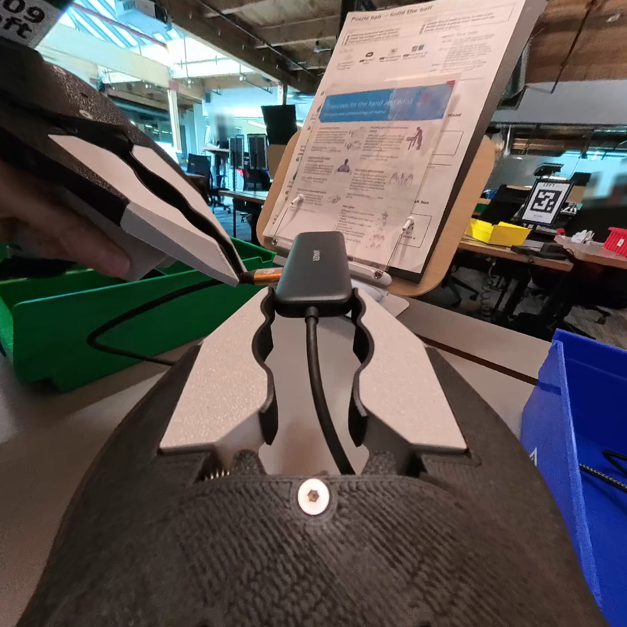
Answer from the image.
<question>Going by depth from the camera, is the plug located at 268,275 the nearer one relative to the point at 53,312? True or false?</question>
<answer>true</answer>
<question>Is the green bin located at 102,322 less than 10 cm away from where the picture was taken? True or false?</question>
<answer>false</answer>
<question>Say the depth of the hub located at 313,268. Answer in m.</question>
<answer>0.150 m</answer>
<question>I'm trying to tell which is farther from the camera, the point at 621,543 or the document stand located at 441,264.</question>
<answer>the document stand located at 441,264</answer>
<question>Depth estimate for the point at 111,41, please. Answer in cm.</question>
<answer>483.8 cm</answer>
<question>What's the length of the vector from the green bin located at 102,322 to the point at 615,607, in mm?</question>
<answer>436 mm</answer>
